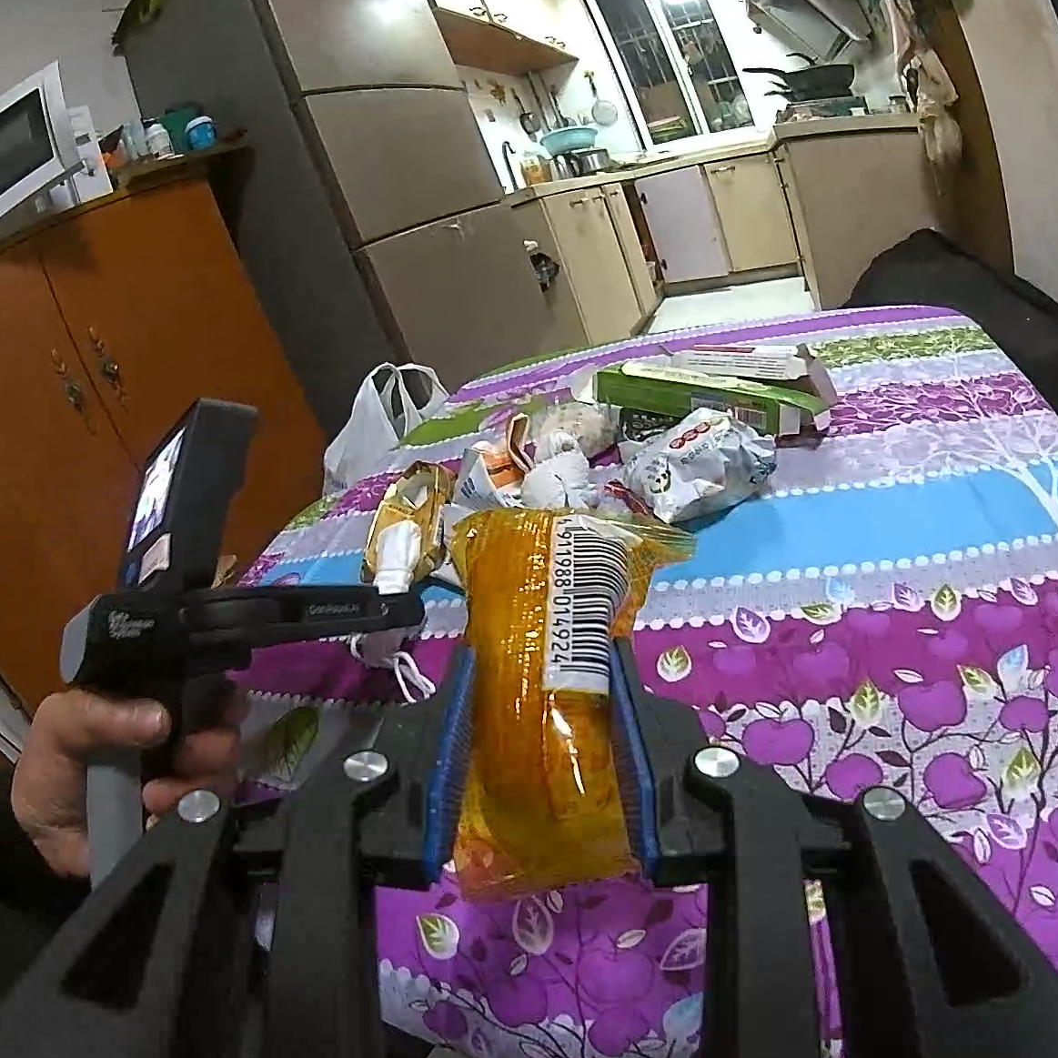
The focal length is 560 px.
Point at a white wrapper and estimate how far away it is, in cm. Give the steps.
Location: (698, 468)
Edges: (675, 426), (728, 507)
Size in the image = √((728 − 675)² + (507 − 426)²) = 97 px
Actual size ≈ 5.1 cm
Depth = focal length × actual size / size in the image = 560 × 5.1 / 97 = 29.4 cm
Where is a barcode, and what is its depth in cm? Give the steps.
Location: (586, 562)
Edges: (548, 602), (619, 607)
Size in the image = √((619 − 548)² + (607 − 602)²) = 71 px
Actual size ≈ 1.6 cm
Depth = focal length × actual size / size in the image = 560 × 1.6 / 71 = 12.6 cm
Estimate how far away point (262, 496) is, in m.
1.016
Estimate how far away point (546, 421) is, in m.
0.384
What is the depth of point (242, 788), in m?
0.233
